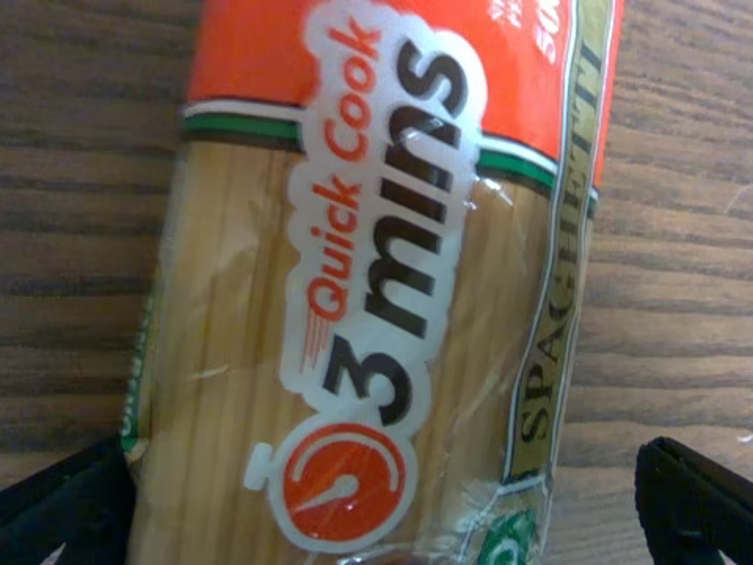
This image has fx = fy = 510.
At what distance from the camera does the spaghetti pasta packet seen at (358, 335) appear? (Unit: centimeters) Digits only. 7.1
